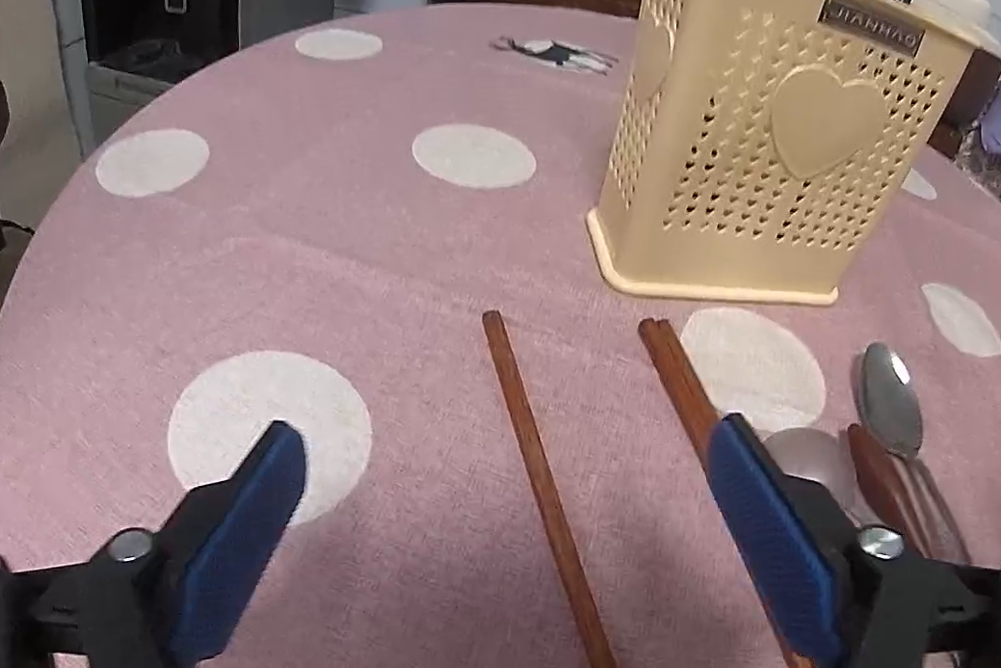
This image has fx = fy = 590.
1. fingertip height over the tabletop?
roughly 5.7cm
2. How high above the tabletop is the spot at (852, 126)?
roughly 9.9cm
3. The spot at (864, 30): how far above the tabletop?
roughly 13.9cm
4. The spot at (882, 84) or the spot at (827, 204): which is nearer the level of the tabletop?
the spot at (827, 204)
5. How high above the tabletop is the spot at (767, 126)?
roughly 9.0cm
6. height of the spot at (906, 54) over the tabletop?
roughly 13.6cm
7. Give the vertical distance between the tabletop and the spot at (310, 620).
roughly 0.0cm
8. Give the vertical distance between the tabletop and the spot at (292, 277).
roughly 0.0cm
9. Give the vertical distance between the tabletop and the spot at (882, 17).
roughly 14.6cm
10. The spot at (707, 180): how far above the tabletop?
roughly 6.1cm
